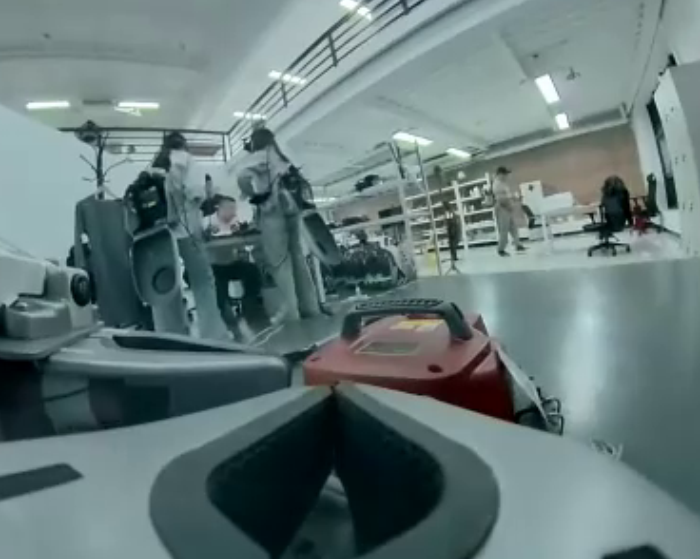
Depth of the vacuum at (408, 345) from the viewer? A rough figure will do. 11 inches.
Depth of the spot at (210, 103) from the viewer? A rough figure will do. 168 inches.
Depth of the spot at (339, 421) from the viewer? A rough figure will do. 4 inches.
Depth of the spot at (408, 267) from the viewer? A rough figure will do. 117 inches.
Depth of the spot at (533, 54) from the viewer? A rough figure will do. 95 inches.
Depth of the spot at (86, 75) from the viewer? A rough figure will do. 106 inches.
